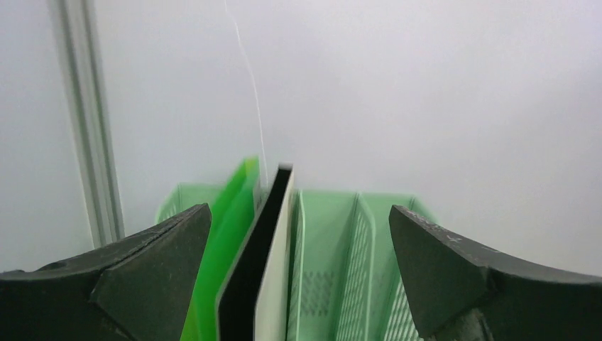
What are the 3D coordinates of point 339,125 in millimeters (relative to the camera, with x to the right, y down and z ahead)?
(49, -64, 403)

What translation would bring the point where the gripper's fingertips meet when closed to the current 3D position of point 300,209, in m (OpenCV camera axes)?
(0.000, 0.028, 0.249)

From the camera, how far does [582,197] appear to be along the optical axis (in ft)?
1.399

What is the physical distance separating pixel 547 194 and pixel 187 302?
1.633ft

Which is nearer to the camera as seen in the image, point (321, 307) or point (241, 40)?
point (241, 40)

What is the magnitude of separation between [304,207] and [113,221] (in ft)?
0.926

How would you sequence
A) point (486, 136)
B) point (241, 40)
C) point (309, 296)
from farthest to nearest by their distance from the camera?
point (309, 296) > point (486, 136) > point (241, 40)

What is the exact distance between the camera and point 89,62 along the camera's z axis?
36.5 centimetres

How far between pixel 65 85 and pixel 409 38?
0.411 metres

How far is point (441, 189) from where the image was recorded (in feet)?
1.414

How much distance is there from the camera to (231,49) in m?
0.373

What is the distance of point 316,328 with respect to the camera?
1.603 feet

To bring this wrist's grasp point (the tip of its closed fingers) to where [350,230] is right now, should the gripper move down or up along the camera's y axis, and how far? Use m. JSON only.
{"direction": "down", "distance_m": 0.060}

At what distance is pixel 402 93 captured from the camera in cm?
38.6

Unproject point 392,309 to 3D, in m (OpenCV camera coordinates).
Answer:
(0.137, 0.204, 0.458)

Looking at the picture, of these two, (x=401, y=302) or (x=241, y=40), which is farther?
(x=401, y=302)

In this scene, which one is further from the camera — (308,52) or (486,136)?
(486,136)

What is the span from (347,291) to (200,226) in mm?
346

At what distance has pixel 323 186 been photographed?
43.6 centimetres

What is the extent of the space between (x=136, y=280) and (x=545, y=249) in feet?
1.857

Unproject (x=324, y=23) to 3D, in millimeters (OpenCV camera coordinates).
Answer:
(27, -178, 360)

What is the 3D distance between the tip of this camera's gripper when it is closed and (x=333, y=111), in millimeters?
270

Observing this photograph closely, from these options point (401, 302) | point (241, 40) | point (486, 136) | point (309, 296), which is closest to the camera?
point (241, 40)

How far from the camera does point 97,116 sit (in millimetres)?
388

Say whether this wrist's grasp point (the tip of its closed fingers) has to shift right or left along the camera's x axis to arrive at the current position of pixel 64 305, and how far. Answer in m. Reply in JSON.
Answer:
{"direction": "left", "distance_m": 0.045}

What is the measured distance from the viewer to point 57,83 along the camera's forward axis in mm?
353

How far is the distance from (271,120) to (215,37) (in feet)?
0.395
